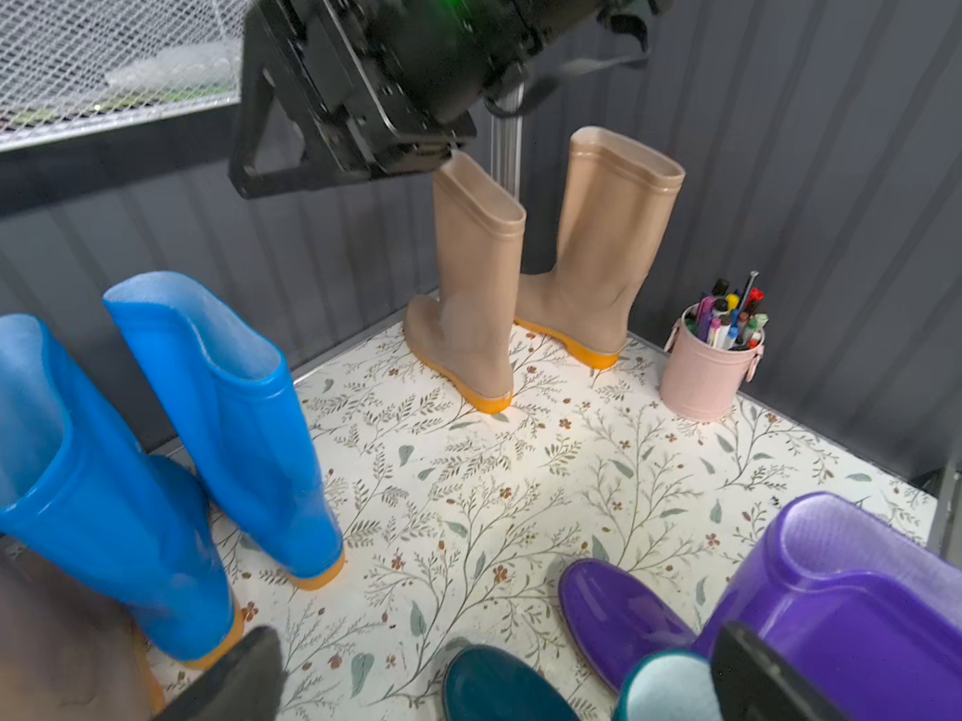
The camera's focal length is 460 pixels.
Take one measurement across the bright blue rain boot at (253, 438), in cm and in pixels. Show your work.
Physical size ≈ 29.0 cm
Edges: (161, 271), (331, 578)
Size in the image = √((331 - 161)² + (578 - 271)²) = 351 px
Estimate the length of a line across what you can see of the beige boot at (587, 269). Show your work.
Physical size ≈ 26.7 cm
Edges: (561, 341), (634, 141)
Size in the image = √((634 - 561)² + (341 - 141)²) = 213 px
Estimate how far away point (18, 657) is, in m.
0.234
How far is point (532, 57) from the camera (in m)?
0.186
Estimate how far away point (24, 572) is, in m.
0.292
